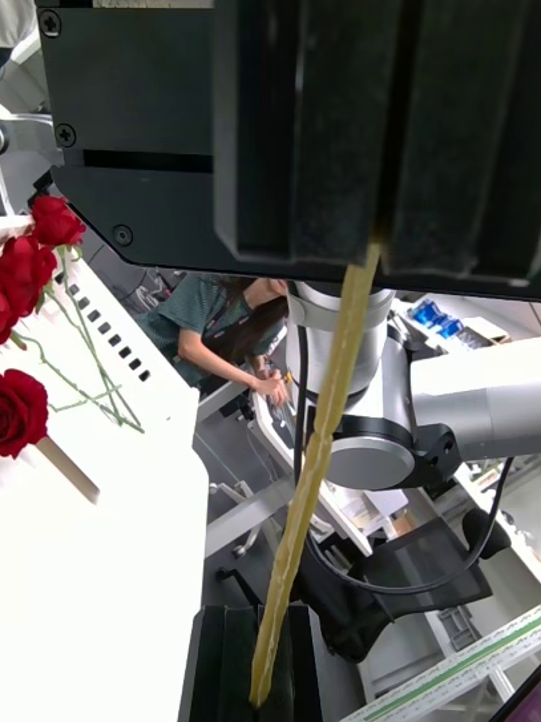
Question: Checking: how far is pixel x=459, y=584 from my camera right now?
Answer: 2.15 m

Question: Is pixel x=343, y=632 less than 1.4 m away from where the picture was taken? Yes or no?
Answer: no

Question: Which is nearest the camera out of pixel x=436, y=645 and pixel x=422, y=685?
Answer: pixel x=422, y=685

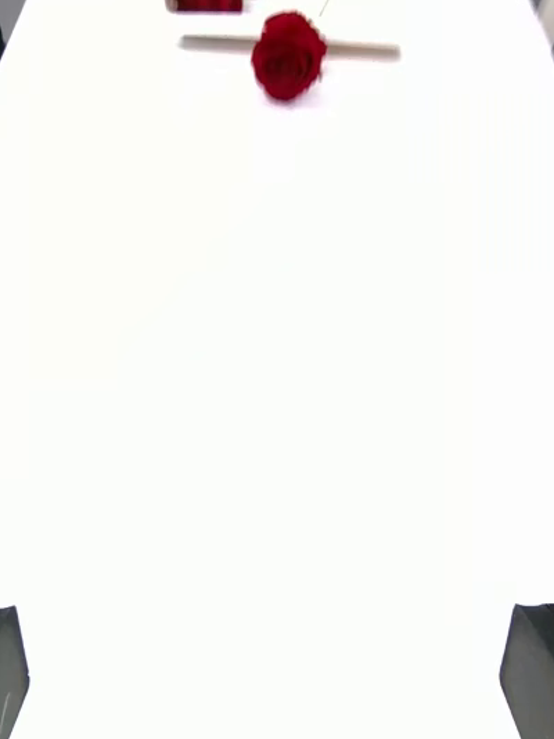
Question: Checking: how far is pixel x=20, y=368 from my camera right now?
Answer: 0.47 m

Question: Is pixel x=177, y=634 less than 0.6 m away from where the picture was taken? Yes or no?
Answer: yes

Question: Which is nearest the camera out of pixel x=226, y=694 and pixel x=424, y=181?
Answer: pixel x=226, y=694

